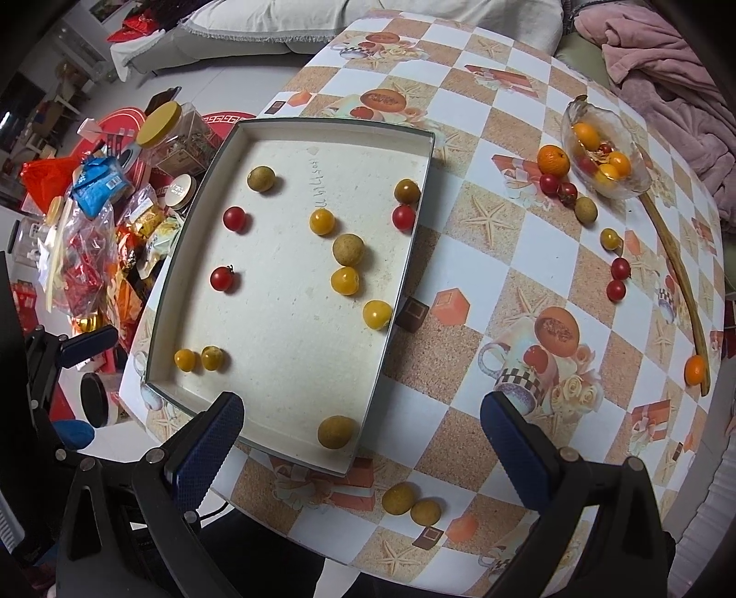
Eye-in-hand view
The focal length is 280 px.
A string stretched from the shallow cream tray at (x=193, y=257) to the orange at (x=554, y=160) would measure 370 millimetres.
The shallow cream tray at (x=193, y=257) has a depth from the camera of 244 millimetres.
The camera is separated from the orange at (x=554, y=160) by 196 millimetres.
